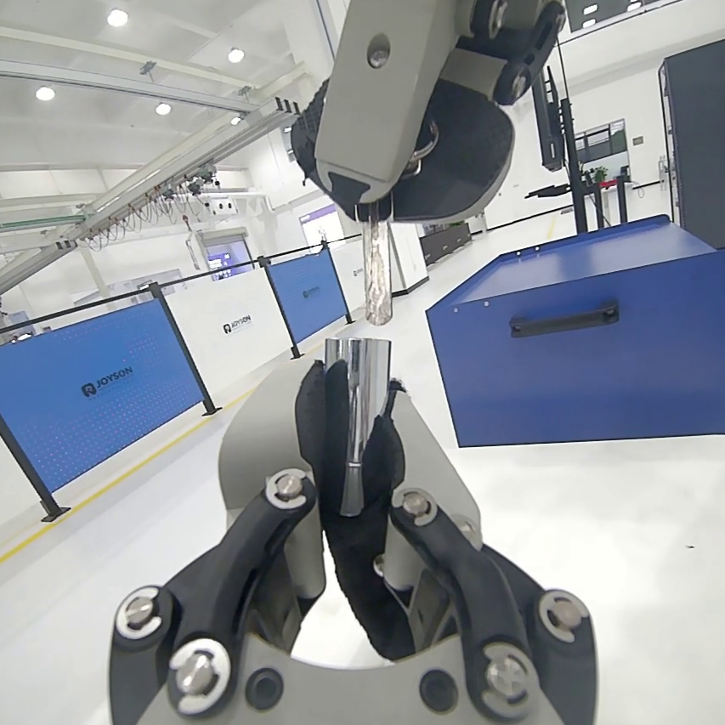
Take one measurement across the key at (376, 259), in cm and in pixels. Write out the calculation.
Real span ≈ 2.9 cm
Edge pixels: (375, 222), (378, 325)
Apparent span = √((378 − 375)² + (325 − 222)²) = 103 px
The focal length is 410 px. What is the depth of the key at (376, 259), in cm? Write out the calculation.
Depth = focal length × real span ÷ apparent span = 410 × 2.9 ÷ 103 = 11.5 cm
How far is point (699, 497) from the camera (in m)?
0.413
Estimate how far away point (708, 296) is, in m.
0.481
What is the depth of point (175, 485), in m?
2.469
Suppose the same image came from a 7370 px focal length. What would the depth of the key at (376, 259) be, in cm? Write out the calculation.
Depth = focal length × real span ÷ apparent span = 7370 × 2.9 ÷ 103 = 207.5 cm
